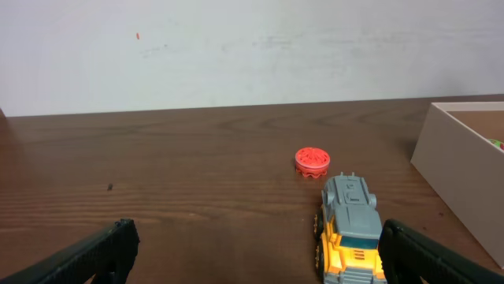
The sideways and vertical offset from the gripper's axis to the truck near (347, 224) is 8.2 cm right and 9.0 cm down.
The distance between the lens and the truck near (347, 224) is 22.3 cm.
